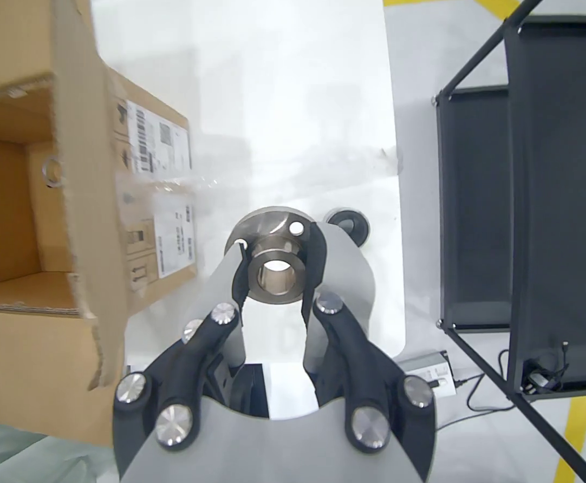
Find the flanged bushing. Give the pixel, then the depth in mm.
column 274, row 285, 130 mm

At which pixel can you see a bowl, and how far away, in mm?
not in frame

